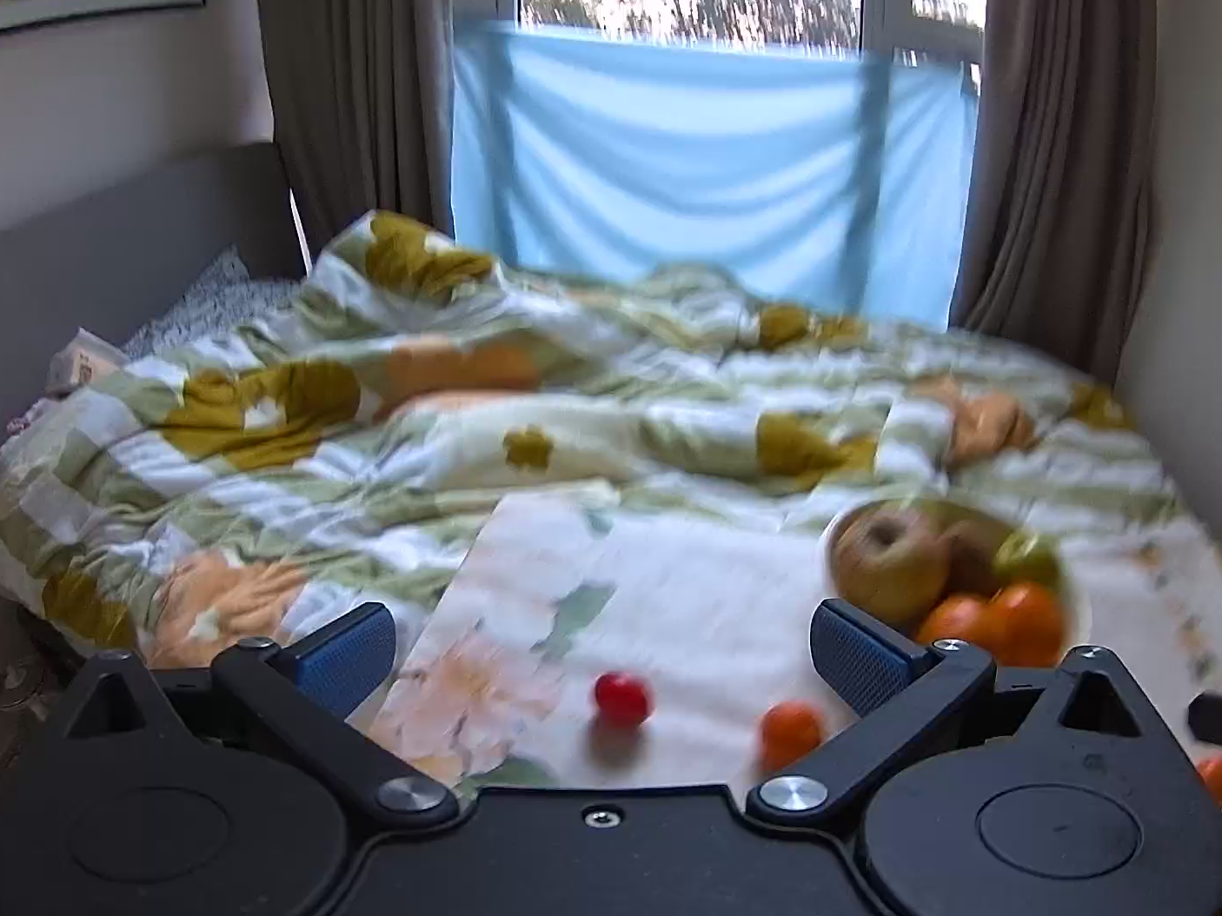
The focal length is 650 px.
**Question:** For someone looking through this camera's viewfinder, is the bowl at <946, 510> on their right or left?
**Answer:** right

**Question:** Which side should I shove the cloth at <357, 63> from, left or right, so it slides out of the frame across the more distant side edge?
**Answer:** left

